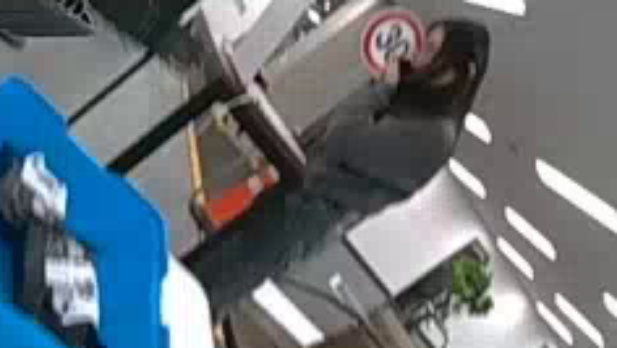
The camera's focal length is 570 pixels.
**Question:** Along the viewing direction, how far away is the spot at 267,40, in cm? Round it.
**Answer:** ~141 centimeters

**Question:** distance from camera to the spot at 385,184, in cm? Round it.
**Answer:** ~141 centimeters

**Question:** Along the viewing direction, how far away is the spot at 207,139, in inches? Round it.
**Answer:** ~202 inches

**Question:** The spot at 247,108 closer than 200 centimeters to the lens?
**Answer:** yes

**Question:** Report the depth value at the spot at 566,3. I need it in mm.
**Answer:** ~3482 millimeters

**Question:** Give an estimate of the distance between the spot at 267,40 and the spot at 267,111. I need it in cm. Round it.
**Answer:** ~17 centimeters

